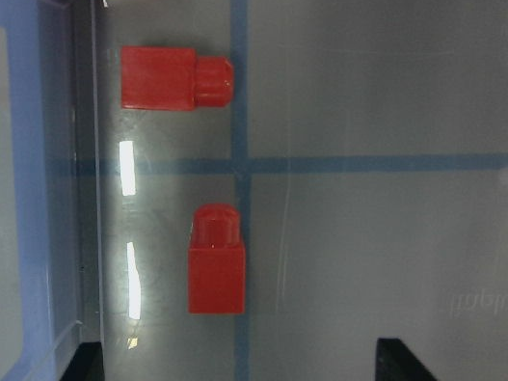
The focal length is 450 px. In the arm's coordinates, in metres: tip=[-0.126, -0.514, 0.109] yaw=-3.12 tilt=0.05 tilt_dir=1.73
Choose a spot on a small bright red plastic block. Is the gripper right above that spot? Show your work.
Small bright red plastic block: pixel (217, 260)
Where the gripper would land: (225, 271)
Error right in the image ≈ -0.004 m
Error up in the image ≈ 0.006 m
Image right, in the arm's axes = (cos(yaw), sin(yaw)) = (cos(-3.12), sin(-3.12)) = (-1.000, -0.022)
Image up, in the arm's axes = (-sin(yaw), cos(yaw)) = (0.022, -1.000)
Move = error right × image right + error up × image up = -0.004 × (-1.000, -0.022) + 0.006 × (0.022, -1.000) = (0.004, -0.006) m
Target = tip + move = (-0.126, -0.514) + (0.004, -0.006) = (-0.122, -0.520) m
Length of the move = √(0.004² + (-0.006)²) = 0.007 m
Lined up (within 0.02 m)? 0.007 < 0.02, so yes
